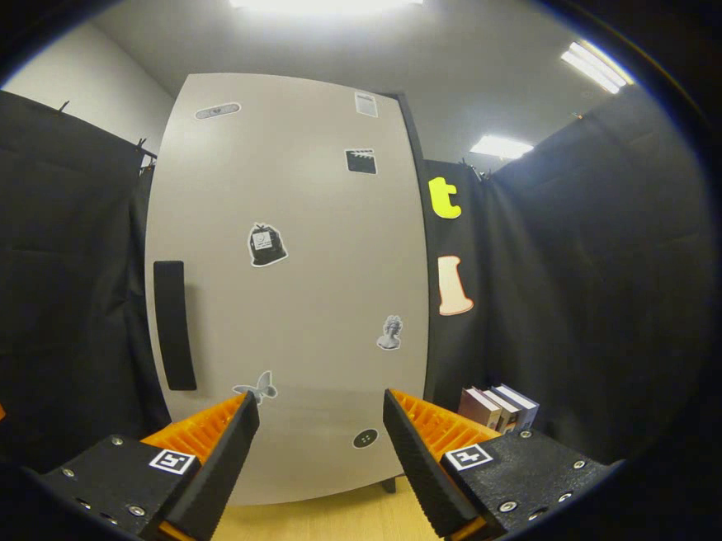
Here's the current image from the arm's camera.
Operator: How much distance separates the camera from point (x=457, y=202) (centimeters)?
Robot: About 125.6 cm
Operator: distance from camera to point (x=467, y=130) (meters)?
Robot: About 2.269 m
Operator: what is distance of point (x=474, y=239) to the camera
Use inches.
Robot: About 47.0 in
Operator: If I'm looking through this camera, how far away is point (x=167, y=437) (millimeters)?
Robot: About 65 mm
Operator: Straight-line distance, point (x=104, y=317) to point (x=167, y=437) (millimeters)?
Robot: About 781 mm
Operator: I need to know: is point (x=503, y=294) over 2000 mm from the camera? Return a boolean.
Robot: False
